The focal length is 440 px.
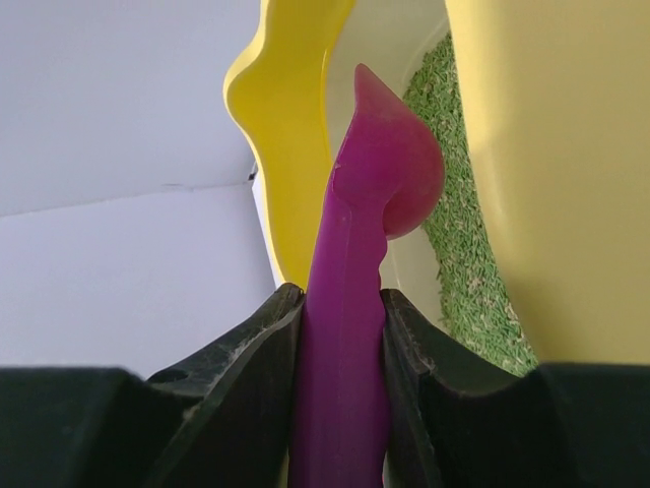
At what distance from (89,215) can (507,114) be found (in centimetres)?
99.2

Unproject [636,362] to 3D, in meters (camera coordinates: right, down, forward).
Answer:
(0.072, 0.027, 0.097)

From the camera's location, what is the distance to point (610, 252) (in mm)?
98

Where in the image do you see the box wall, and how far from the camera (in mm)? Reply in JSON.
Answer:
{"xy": [611, 183], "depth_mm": 98}

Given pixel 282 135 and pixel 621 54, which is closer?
pixel 621 54

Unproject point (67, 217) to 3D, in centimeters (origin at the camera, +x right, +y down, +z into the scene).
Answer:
(-52.7, -5.5, 92.1)

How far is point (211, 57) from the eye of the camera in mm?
604

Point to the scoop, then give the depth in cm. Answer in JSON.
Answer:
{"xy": [368, 255], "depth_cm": 12.2}

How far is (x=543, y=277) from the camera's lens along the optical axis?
0.098 meters

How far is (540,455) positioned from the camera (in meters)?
0.031

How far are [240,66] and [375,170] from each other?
16.2 centimetres

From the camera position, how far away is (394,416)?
3.51 inches

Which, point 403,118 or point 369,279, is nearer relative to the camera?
point 369,279

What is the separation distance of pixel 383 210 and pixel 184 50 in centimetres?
53.7

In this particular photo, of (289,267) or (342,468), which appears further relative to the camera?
(289,267)

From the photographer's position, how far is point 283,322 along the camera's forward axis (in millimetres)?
103

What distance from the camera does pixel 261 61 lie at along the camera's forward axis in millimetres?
263

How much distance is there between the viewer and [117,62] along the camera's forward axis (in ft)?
1.856

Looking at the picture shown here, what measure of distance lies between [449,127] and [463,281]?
0.369ft
